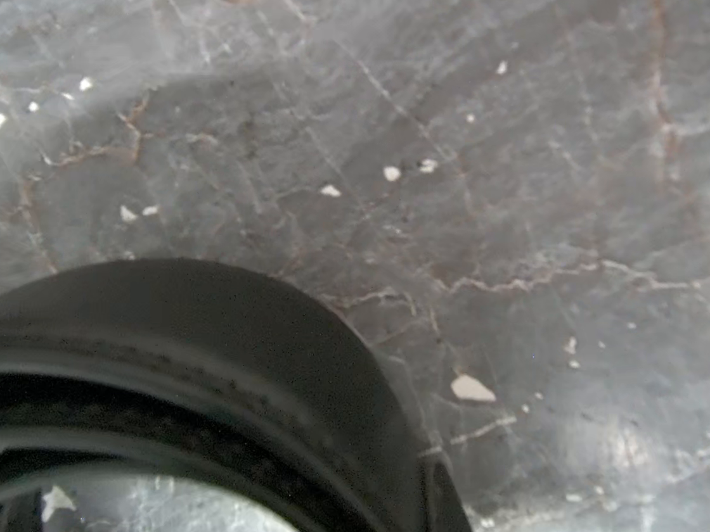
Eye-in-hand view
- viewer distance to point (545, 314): 3.3 inches
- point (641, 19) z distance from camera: 2.8 inches
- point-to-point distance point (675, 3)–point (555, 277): 2.0 inches
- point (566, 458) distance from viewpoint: 3.5 inches
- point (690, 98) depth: 2.8 inches
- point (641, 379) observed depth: 3.3 inches
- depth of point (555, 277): 3.3 inches
